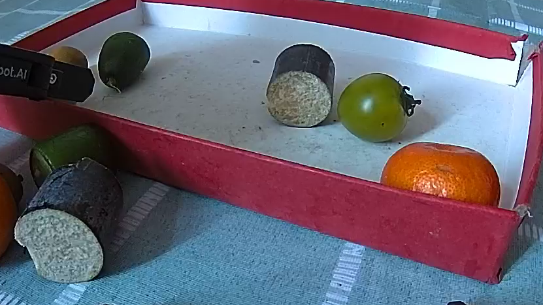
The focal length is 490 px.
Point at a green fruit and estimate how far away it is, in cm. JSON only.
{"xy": [376, 108], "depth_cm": 22.6}
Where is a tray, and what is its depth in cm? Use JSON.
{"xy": [183, 99], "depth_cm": 27.7}
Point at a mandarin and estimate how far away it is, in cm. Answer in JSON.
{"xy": [442, 170], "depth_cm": 16.8}
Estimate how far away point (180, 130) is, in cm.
25.2
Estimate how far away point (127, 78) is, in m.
0.283
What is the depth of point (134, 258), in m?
0.181
